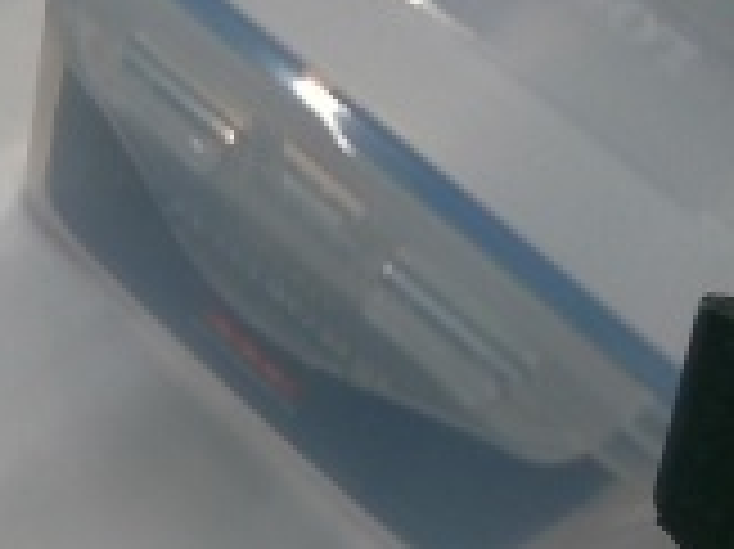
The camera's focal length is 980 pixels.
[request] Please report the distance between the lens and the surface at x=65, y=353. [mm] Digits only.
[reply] 161
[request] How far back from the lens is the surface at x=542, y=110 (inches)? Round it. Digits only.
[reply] 5
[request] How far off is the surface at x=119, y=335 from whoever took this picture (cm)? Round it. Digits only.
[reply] 17
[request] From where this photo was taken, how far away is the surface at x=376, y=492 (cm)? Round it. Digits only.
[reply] 16
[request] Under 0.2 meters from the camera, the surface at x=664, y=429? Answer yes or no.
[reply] Yes
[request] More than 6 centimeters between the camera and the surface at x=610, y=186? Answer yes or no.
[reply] Yes
